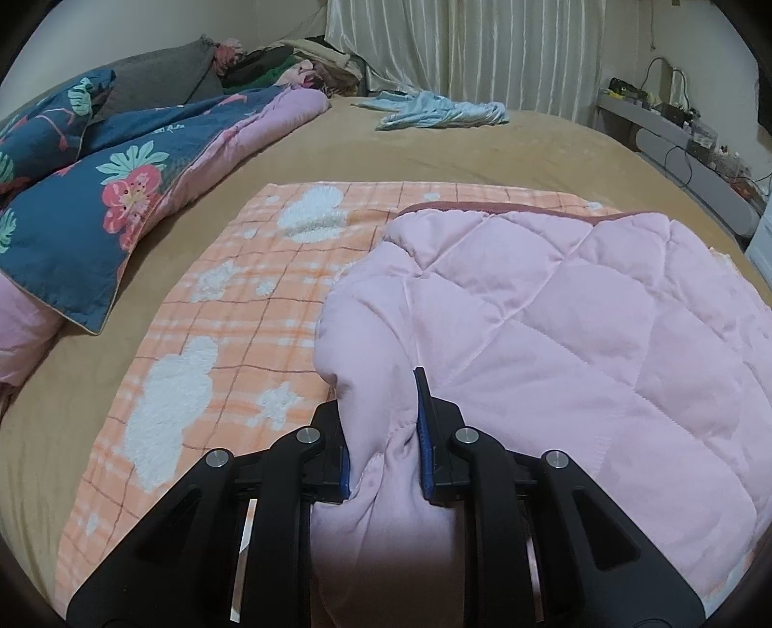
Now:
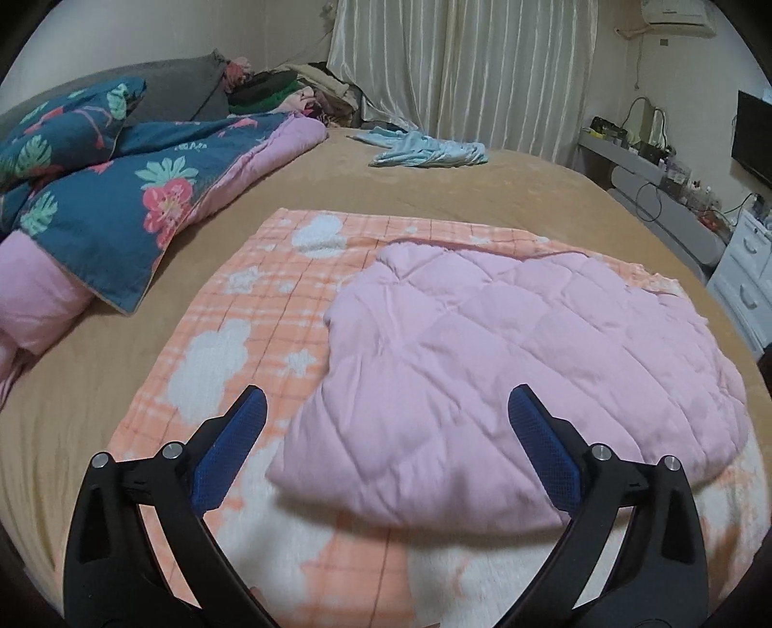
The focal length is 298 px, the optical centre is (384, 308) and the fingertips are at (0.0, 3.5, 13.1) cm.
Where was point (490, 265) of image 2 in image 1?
[555, 232]
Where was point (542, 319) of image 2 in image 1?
[656, 330]
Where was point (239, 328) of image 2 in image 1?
[204, 350]
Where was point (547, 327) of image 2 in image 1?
[668, 346]
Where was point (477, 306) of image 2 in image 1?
[553, 307]
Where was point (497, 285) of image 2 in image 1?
[574, 266]
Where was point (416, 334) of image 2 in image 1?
[459, 367]
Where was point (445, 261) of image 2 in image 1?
[487, 232]
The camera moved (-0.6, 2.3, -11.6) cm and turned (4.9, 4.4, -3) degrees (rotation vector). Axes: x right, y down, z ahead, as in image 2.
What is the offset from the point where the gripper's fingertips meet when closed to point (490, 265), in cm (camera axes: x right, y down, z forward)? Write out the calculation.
Match in image 1: (555, 232)
Lens distortion: too large to triangulate
Depth by eye ≈ 30.8 cm
Right of the camera ≈ 11.5 cm
Down from the camera ≈ -4.6 cm
From the fingertips = (right, down, depth) - fingertips = (11.5, -4.6, 30.8) - (0.0, 3.5, 13.1) = (11.5, -8.1, 17.7) cm
Between the fingers? no
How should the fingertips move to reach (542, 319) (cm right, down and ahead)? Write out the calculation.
Match in image 1: (656, 330)
Lens distortion: too large to triangulate
Depth by eye ≈ 22.3 cm
Right of the camera ≈ 13.1 cm
Down from the camera ≈ 1.0 cm
From the fingertips = (right, down, depth) - fingertips = (13.1, 1.0, 22.3) - (0.0, 3.5, 13.1) = (13.1, -2.5, 9.2) cm
Between the fingers? no
